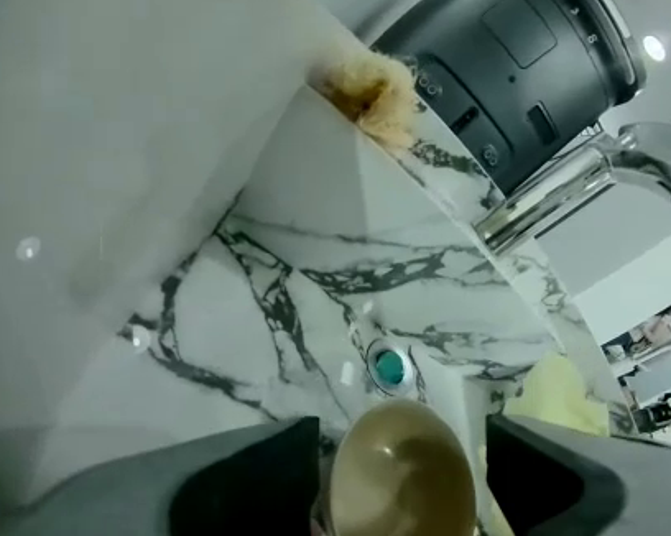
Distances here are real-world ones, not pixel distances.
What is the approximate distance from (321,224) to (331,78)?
103mm

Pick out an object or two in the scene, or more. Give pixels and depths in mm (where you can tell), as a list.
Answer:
- bowl [403, 500]
- drain [387, 367]: 222 mm

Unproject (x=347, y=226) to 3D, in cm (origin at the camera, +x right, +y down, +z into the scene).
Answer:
(0.9, -3.3, 19.6)

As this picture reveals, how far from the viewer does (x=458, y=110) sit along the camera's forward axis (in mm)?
489

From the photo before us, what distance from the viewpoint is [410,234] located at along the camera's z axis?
18.4 centimetres

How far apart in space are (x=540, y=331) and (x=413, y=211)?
195 mm

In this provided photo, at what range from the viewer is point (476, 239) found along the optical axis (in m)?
0.183

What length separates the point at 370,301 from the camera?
23.7cm

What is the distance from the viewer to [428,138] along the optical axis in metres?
0.207

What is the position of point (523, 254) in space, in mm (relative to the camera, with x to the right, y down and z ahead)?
(217, -22, 236)

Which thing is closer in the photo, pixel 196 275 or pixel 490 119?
pixel 196 275

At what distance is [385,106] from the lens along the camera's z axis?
133 mm

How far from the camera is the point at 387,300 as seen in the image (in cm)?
23.0

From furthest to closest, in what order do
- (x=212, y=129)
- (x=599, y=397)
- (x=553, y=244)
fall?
1. (x=553, y=244)
2. (x=599, y=397)
3. (x=212, y=129)

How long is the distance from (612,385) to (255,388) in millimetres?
350

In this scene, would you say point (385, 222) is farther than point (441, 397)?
No

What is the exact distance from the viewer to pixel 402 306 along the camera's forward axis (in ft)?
0.755

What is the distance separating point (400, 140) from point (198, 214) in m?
0.151
